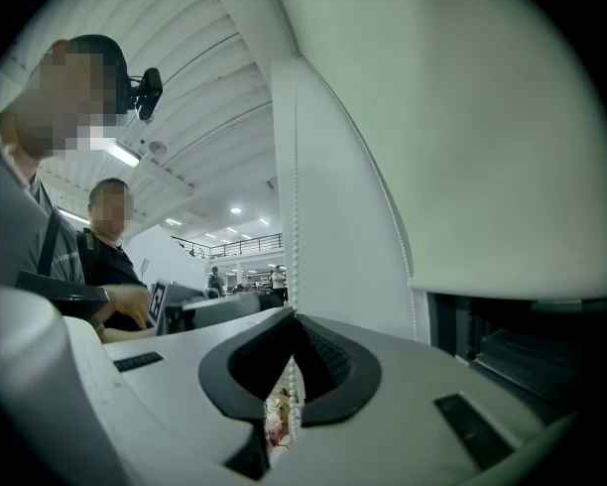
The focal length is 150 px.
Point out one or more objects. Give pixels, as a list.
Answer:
- bead chain (295, 284)

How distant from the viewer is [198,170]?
169.2cm

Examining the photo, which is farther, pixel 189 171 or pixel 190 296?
pixel 189 171

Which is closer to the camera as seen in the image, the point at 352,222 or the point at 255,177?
the point at 352,222

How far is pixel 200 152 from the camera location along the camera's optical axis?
143.2 centimetres

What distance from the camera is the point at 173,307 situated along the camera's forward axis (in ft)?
0.453

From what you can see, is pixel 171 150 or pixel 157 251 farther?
pixel 157 251

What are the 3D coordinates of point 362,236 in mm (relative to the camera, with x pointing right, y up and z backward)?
(106, 11, -259)

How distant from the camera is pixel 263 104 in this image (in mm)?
1086

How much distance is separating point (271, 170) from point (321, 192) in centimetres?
175.9

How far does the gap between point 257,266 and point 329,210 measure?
14.669 feet

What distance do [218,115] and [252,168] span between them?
79.8 centimetres

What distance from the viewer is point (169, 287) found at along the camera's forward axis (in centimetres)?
15.3

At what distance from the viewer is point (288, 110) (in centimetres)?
39.7

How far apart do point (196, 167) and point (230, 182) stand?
0.538 metres

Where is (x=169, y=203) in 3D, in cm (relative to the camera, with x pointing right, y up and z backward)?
(-239.4, 69.5, -205.4)

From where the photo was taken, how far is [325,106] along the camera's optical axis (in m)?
0.363

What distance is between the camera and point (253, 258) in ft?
14.372
